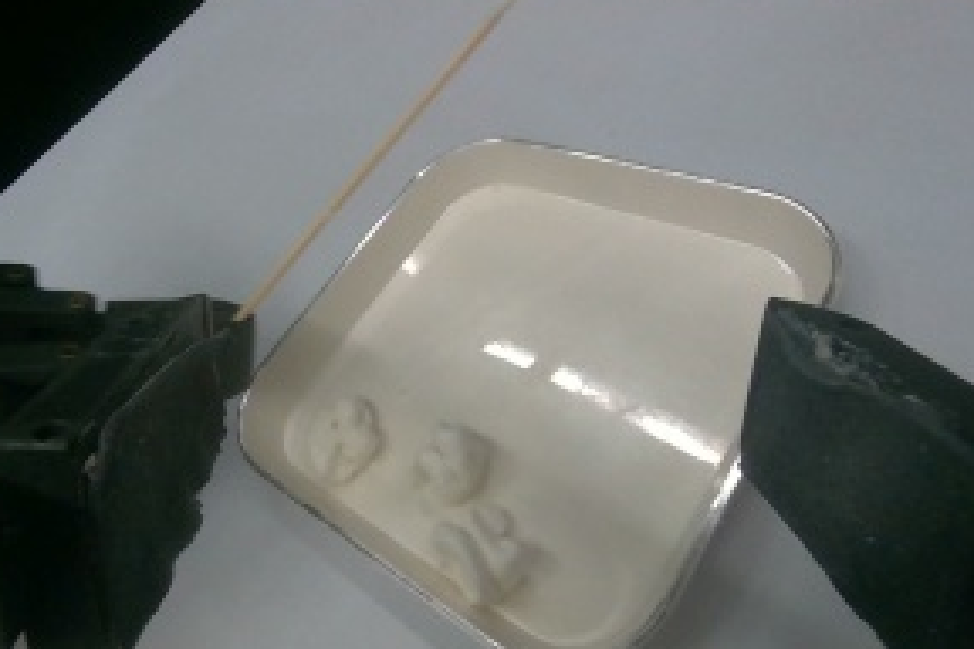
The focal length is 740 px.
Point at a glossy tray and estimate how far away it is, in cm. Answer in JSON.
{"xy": [492, 414], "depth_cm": 22.9}
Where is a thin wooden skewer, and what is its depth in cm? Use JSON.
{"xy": [485, 28], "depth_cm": 36.2}
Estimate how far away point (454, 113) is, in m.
0.330
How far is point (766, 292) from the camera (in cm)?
21.6
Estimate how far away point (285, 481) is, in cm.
22.9
